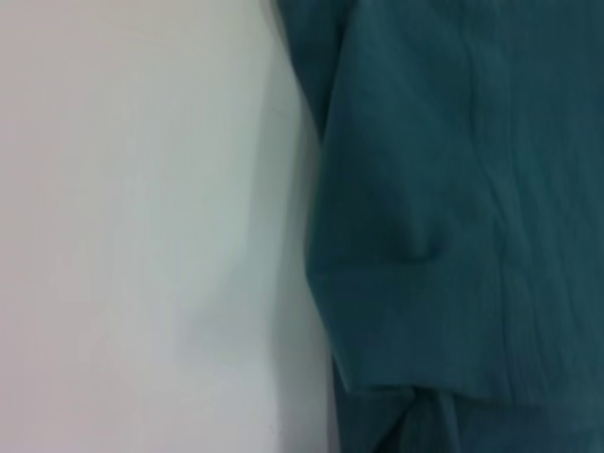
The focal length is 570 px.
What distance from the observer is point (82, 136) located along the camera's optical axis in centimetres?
18.0

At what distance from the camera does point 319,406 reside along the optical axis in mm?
193

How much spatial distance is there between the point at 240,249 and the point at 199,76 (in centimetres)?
6.4

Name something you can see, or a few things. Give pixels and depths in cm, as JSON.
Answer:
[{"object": "white table", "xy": [142, 236], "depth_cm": 18.0}]

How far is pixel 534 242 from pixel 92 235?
0.181 m

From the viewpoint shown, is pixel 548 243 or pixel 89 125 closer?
pixel 89 125

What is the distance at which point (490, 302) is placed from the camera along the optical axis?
0.227 meters

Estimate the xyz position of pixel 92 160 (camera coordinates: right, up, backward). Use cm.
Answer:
(-6.3, 2.1, -17.9)

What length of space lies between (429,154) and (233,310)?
9.9 centimetres

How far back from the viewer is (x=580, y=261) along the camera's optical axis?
262 mm

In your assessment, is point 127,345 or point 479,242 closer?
point 127,345

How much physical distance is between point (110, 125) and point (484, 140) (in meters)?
0.155

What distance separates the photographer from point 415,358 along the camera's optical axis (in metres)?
0.195

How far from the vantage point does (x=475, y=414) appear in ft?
0.698

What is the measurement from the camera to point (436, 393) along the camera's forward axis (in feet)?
0.648

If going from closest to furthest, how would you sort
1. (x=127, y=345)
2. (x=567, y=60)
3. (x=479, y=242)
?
(x=127, y=345)
(x=479, y=242)
(x=567, y=60)

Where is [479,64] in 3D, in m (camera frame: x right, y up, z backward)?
(0.082, 0.074, -0.259)

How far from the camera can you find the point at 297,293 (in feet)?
0.655
